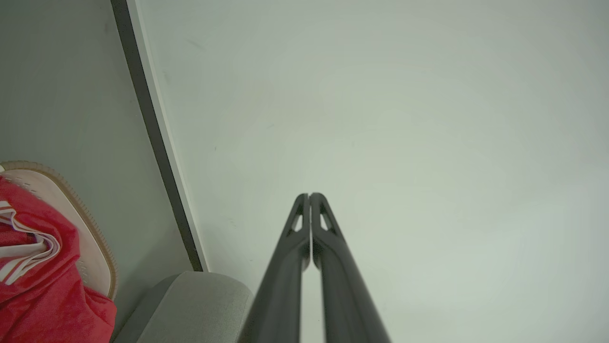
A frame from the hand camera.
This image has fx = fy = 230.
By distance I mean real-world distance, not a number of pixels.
Q: Between the spot at pixel 260,151 and the spot at pixel 118,213, how far is it? Reply in plain English.
A: Roughly 409 mm in a straight line.
Q: camera to the spot at pixel 149,273 distance pls
Reply in plain English.
A: It's 706 mm away.
Q: I want to know how far the spot at pixel 553,248 is from the camera. Reply in plain English.
A: Looks like 837 mm.
Q: Estimate how far from the lens the spot at pixel 93,107 is. Reply in plain English.
A: Approximately 504 mm.
Q: Work out how far the spot at pixel 118,213 is from the camera's viewpoint. Reply in plain English.
A: I'd estimate 586 mm.
Q: Given the spot at pixel 506,120 and the spot at pixel 179,259, return the one farther from the camera. Reply in plain English.
A: The spot at pixel 179,259 is further away.
Q: i need the depth for the spot at pixel 260,151
Reply in plain English.
A: About 700 mm from the camera.
Q: I'd like to know the distance between the spot at pixel 179,259 and the spot at pixel 149,273. Reply in plain English.
A: About 158 mm, straight-line.
